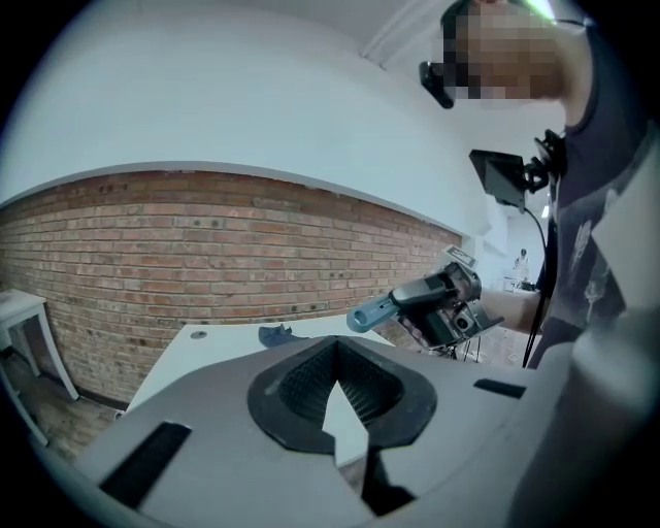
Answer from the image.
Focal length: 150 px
Operator: How far is point (237, 165) located from the knife near (377, 312) (cm)? Round it.
Robot: ~68 cm
Operator: Which has the larger depth value, the knife near (377, 312) or point (418, 277)?
Robot: point (418, 277)
Operator: Is point (306, 327) more than 44 cm from where the picture was taken?
Robot: yes
Operator: How far do you reckon point (326, 139) is from point (287, 268) (cm)? Round it.
Robot: ~65 cm
Operator: Find the distance between point (287, 268) and the camera. I need it in cm. Round it.
Robot: ~74 cm
Operator: Does point (326, 139) lie farther from the camera than point (196, 225)?
Robot: yes
Operator: Find the distance between point (237, 165) and the camera. I need it in cm. Round it.
Robot: ~49 cm
